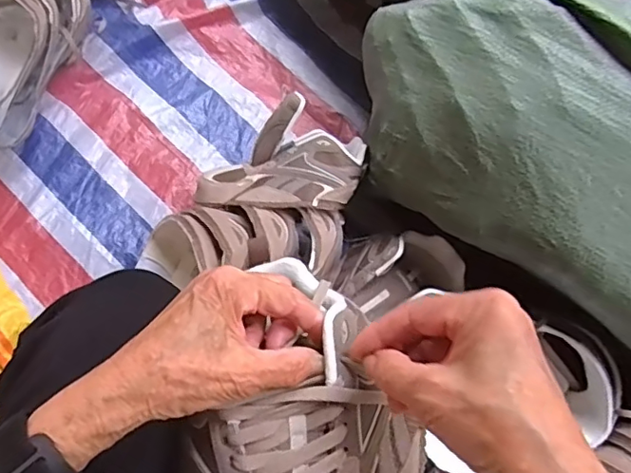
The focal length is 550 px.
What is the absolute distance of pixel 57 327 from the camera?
13.58 inches

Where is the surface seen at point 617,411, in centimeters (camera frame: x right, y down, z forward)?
(37.1, 21.7, 71.4)

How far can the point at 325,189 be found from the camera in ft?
2.39

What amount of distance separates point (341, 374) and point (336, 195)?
43.2 centimetres

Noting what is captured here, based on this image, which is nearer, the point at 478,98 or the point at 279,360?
the point at 279,360

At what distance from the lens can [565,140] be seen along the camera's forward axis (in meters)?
0.61

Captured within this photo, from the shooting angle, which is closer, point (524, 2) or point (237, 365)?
point (237, 365)

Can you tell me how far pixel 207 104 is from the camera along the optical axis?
906mm

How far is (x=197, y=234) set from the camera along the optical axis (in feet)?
2.28

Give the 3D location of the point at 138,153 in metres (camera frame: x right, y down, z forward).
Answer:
(-0.287, -0.135, 0.862)

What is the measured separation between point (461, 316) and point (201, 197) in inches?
21.04

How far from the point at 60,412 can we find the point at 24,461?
0.086ft

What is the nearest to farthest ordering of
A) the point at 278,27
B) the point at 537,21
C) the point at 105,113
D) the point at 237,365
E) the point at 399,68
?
1. the point at 237,365
2. the point at 537,21
3. the point at 399,68
4. the point at 105,113
5. the point at 278,27

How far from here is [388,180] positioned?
74.3 cm

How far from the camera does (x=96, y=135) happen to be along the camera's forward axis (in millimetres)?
850

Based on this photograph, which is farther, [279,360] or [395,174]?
[395,174]

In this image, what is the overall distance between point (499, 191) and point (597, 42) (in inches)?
7.01

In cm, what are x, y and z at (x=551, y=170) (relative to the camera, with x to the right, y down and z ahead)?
(25.5, -7.2, 62.2)

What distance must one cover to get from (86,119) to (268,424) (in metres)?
0.71

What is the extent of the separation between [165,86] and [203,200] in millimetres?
286

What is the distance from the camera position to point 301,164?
744 mm

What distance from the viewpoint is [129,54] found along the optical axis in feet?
2.94

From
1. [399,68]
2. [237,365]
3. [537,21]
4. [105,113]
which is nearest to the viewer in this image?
[237,365]
